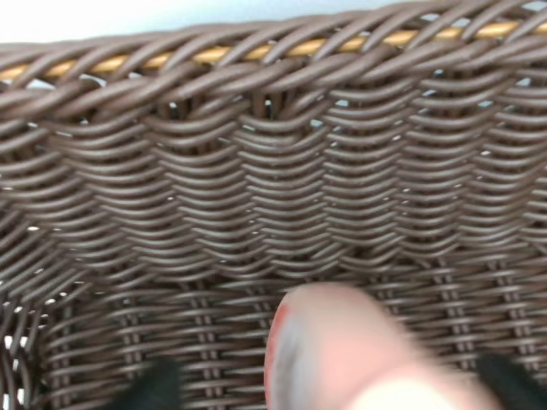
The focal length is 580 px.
the dark basket near [307, 192] sideways correction: 0.004m left
the dark basket near [307, 192] distance along gripper axis: 0.050m
